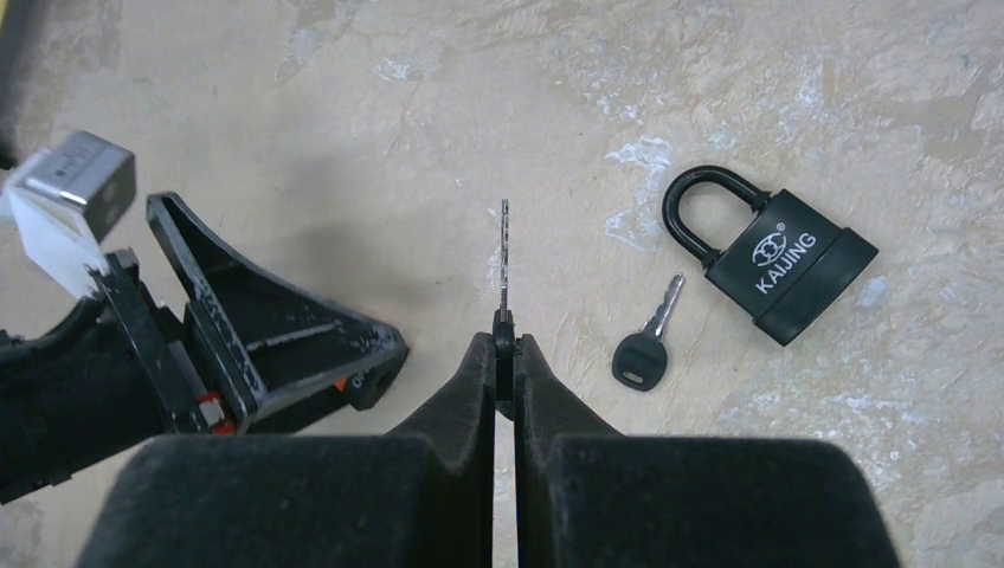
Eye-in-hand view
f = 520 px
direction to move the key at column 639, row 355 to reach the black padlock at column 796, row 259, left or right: right
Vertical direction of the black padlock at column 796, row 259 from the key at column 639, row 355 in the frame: up
